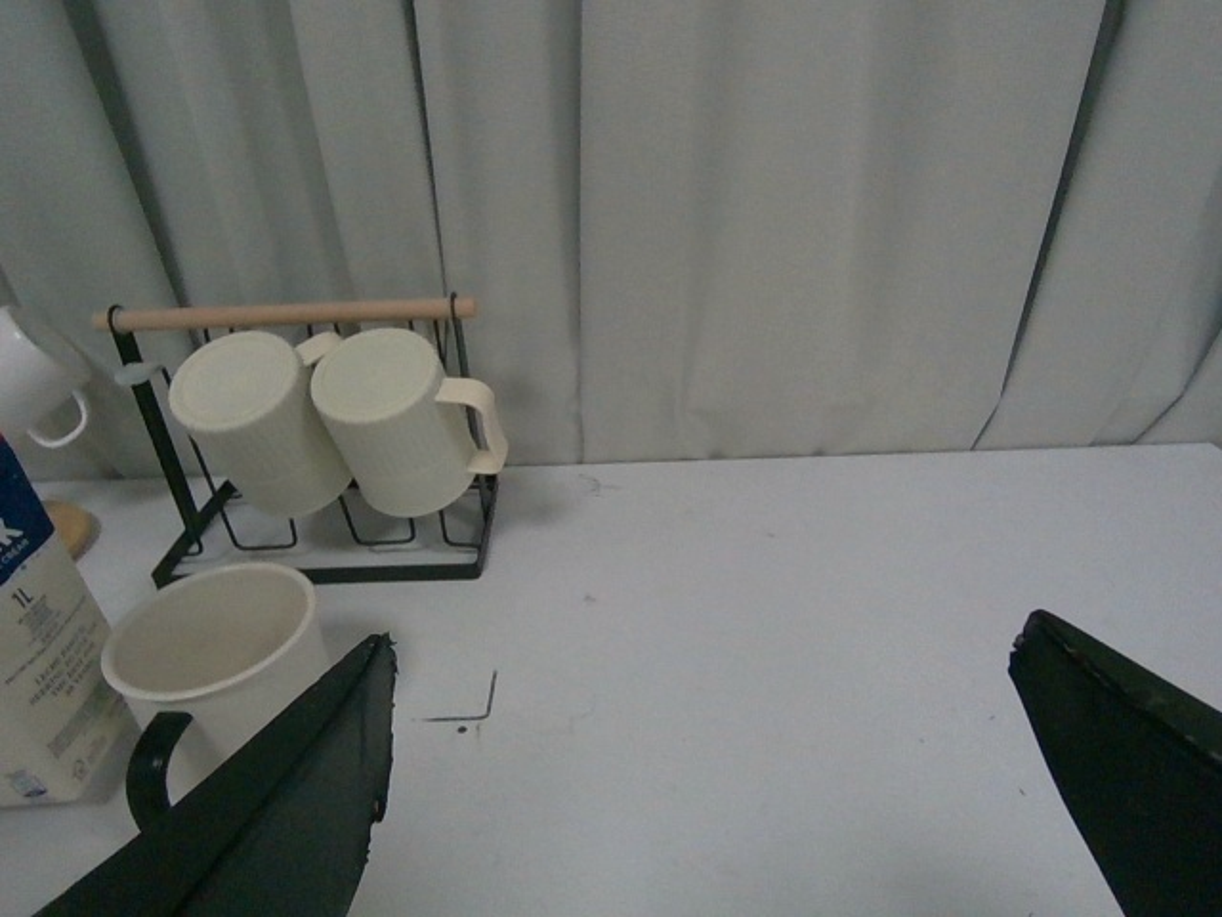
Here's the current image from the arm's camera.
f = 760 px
If the frame were rotated by one half-turn, where would the small white mug @ (41, 377) sit relative to the cup @ (388, 402), right or left?

right

For an arm entering from the right edge of the camera's view, which of the small white mug @ (41, 377) or the cup @ (388, 402) is first in line?

the cup

Which half of the photo could be discarded by mistake without losing the milk @ (62, 715), right or left?

right

Scrolling through this picture from its upper end, which of the cup @ (388, 402) or the milk @ (62, 715) do you come across first?

the cup

